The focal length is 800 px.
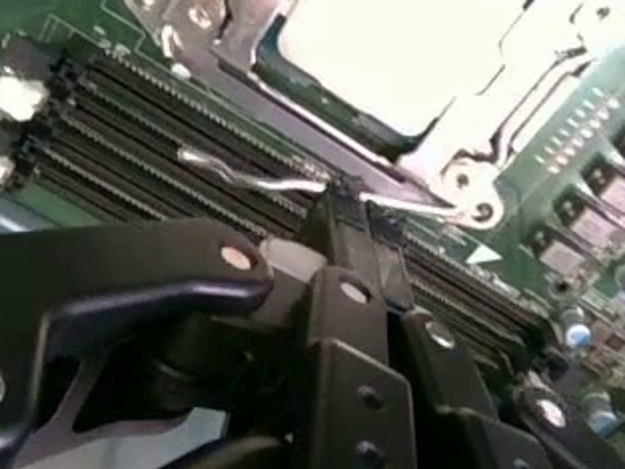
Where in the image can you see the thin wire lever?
(280, 184)

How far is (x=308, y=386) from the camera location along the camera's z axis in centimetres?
9.2

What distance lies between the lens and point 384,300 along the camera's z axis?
0.127 m

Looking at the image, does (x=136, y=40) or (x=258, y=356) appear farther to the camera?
(x=136, y=40)

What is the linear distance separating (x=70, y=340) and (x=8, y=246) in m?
0.013

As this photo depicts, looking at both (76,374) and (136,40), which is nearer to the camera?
(76,374)

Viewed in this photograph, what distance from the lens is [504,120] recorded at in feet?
0.597

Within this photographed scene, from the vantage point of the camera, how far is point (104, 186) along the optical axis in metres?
0.194

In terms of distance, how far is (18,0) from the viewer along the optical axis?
0.571 ft

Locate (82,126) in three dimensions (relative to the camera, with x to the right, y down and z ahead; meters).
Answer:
(-0.054, -0.025, 0.185)

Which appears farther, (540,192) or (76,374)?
(540,192)

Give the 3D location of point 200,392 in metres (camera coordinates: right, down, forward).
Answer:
(-0.016, 0.022, 0.108)

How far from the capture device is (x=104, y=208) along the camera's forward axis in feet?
0.643

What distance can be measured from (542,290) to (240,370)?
0.121 metres

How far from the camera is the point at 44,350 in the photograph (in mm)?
80

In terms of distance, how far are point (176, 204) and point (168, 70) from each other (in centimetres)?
3.3

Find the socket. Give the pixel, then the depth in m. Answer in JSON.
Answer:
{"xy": [232, 6], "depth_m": 0.168}

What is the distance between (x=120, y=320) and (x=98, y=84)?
9.9cm

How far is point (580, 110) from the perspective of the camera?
0.608ft
